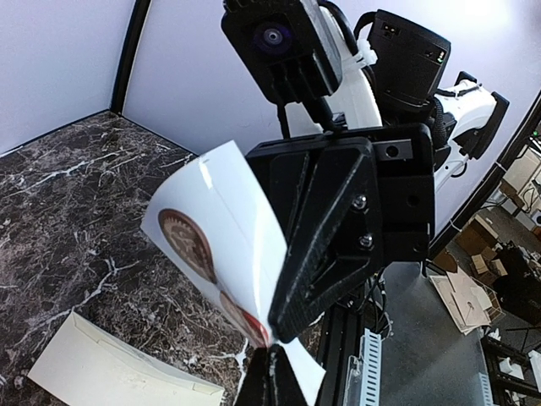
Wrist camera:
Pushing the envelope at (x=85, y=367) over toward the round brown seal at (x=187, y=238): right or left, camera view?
Right.
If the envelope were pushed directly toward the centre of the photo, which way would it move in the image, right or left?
Right.
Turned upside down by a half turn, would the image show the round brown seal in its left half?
No.
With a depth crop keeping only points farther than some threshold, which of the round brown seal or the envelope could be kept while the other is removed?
The envelope.
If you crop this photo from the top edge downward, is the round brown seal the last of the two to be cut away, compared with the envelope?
No.
